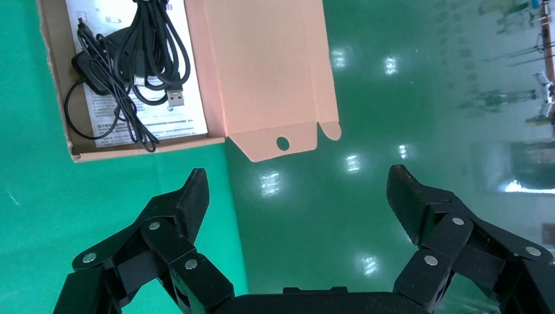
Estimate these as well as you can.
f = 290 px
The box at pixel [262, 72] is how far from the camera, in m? about 0.433 m
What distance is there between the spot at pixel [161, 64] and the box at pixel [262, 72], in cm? about 14.1 cm
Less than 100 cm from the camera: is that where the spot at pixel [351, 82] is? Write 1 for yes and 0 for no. 1
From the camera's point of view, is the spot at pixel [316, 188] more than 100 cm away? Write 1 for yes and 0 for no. 0
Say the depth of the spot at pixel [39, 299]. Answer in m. about 0.308 m
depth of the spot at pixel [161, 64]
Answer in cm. about 38.6 cm
